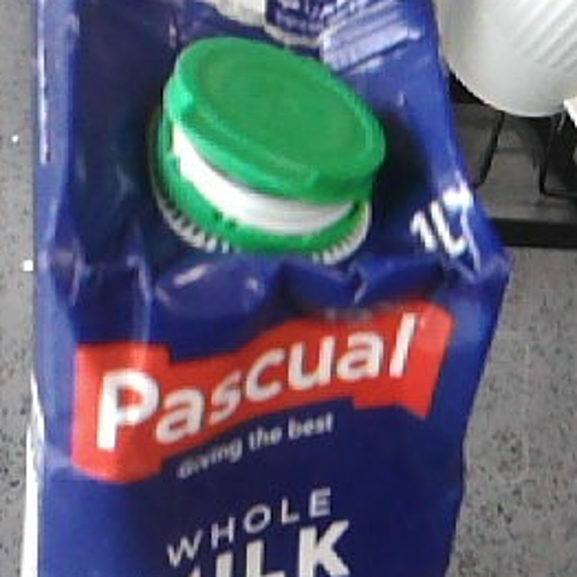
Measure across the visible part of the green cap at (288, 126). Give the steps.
Physical span ≈ 3.0 cm
Opposite edges: (168, 82), (382, 161)
Span in pixels = √((382 − 168)² + (161 − 82)²) = 228 px
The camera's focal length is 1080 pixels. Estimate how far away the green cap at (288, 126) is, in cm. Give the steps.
Distance = focal length × physical span ÷ span in pixels = 1080 × 3.0 ÷ 228 = 14.2 cm
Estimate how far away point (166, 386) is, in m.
0.139
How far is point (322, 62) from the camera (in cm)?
16.3
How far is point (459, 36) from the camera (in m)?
0.438
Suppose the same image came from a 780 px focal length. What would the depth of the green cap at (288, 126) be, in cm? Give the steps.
Distance = focal length × physical span ÷ span in pixels = 780 × 3.0 ÷ 228 = 10.3 cm
